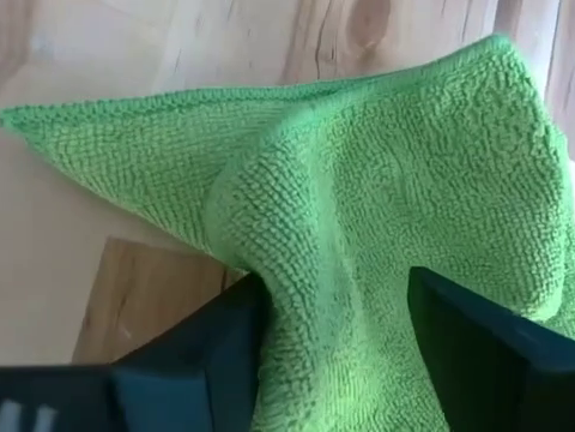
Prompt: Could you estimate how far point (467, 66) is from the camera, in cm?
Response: 11.5 cm

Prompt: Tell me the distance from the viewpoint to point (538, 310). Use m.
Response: 0.117 m

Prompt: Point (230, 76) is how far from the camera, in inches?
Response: 4.8 in

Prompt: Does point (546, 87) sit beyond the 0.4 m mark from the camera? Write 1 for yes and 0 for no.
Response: 0

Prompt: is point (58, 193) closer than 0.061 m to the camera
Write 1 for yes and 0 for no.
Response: 0

